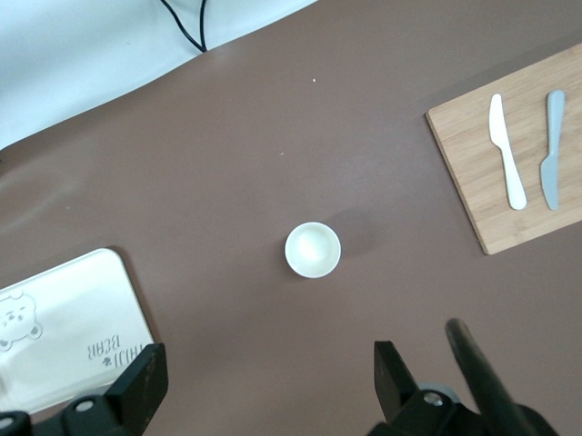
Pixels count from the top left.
Q1. What does the cup measure across in meters?
A1. 0.077 m

Q2. How far is the cup from me, looking through this camera in meters?
A2. 0.494 m

